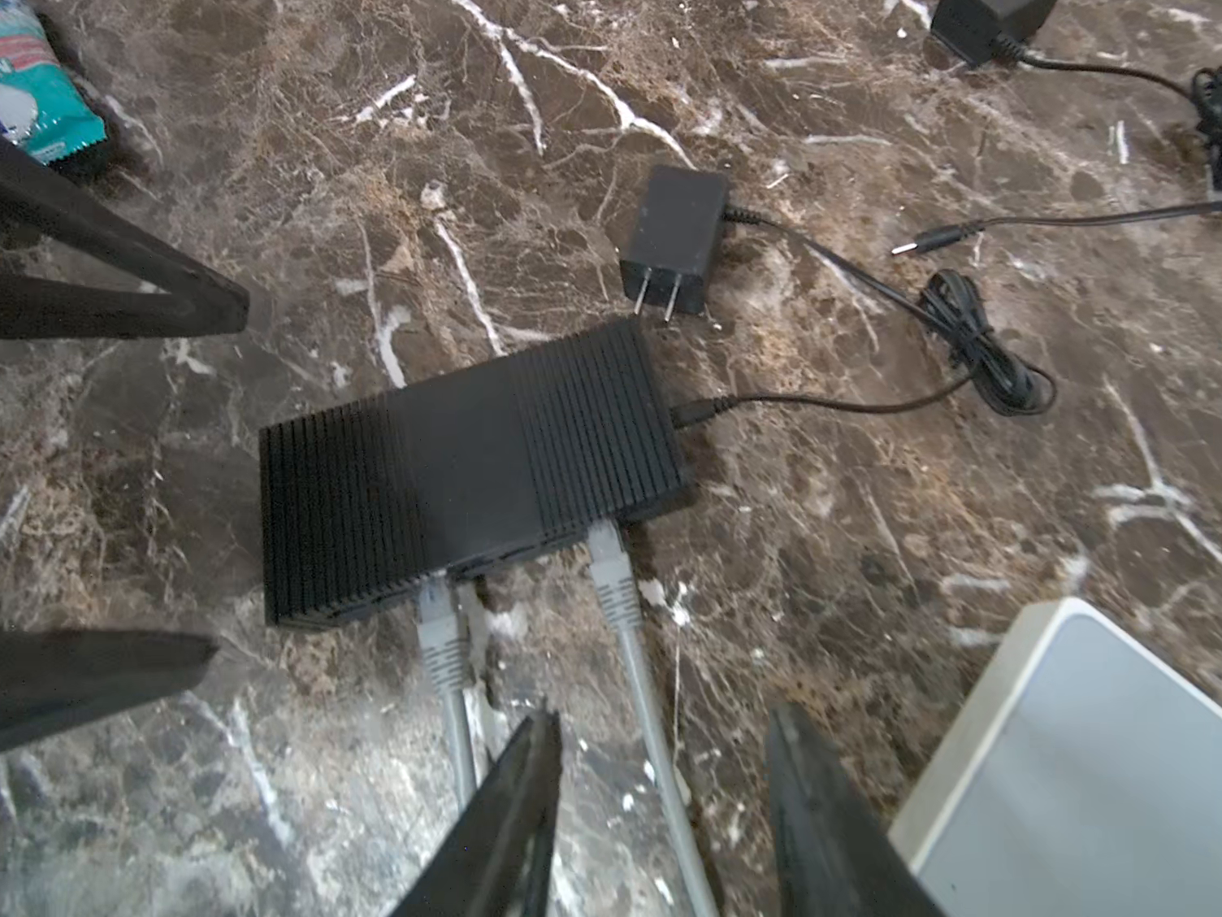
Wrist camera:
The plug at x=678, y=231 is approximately 34 mm in width.
